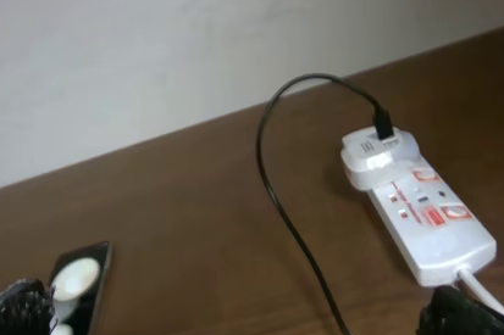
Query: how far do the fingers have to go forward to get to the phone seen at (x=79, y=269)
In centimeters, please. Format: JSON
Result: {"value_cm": 27.8}
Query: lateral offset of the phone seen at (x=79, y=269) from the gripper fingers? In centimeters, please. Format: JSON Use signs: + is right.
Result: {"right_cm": -18.3}
